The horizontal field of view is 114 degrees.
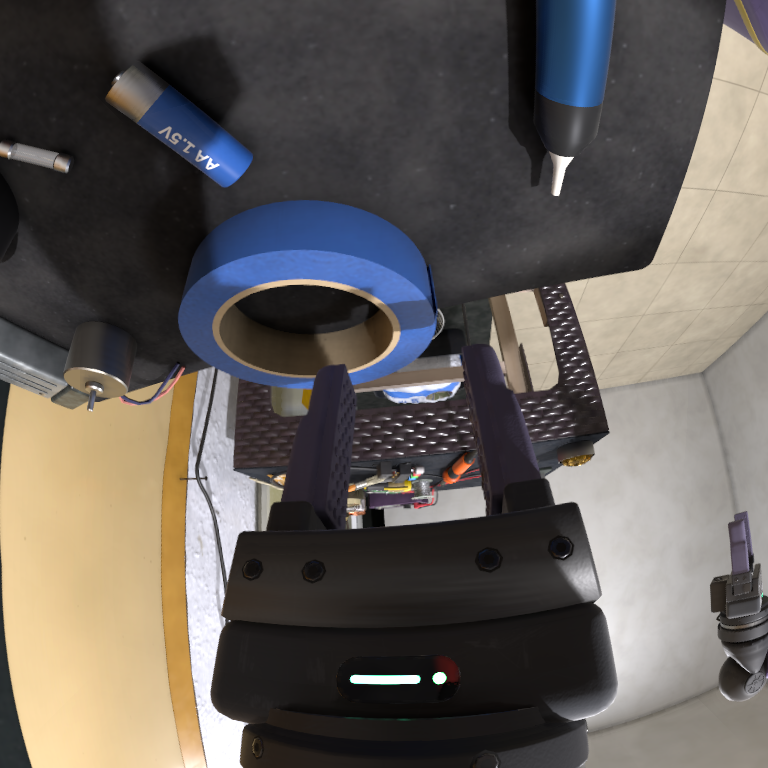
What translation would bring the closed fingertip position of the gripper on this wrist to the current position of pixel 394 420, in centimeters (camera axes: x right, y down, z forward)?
(0.7, 5.5, 41.4)

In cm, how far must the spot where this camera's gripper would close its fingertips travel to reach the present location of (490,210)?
7.0

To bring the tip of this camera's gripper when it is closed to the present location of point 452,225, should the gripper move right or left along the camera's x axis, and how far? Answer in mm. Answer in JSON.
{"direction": "right", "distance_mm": 19}

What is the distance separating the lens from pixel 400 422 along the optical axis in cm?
54.4

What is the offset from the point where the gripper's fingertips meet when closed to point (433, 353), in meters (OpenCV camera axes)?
(0.193, -0.120, 1.424)

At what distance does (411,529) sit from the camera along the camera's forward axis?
0.222ft

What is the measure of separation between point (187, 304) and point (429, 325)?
9.9cm

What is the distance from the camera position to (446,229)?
0.143 meters

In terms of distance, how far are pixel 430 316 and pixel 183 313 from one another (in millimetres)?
100

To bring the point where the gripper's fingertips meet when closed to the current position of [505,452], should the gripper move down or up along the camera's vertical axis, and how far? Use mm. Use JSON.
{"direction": "down", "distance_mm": 20}

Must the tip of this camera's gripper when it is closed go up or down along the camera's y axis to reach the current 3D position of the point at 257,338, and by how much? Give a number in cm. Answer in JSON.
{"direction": "up", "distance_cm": 2.0}

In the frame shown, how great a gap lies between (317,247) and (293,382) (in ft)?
0.341

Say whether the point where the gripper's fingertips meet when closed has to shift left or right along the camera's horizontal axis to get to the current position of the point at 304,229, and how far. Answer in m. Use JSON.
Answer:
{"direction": "left", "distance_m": 0.034}

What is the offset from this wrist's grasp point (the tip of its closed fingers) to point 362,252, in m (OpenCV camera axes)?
(-0.015, -0.040, -0.008)

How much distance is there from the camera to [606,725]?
1524mm

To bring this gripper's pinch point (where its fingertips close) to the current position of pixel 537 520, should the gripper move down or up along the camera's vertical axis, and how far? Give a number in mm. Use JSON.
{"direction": "down", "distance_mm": 28}

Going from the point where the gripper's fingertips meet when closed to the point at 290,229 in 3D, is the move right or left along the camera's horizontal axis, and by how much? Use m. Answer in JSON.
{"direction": "left", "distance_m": 0.038}

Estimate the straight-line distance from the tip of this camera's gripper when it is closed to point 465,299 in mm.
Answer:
77

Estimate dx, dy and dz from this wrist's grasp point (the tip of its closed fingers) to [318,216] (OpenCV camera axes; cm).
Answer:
(-3.0, -5.3, -0.8)

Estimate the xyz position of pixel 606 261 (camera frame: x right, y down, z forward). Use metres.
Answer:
(0.108, -0.059, 0.159)
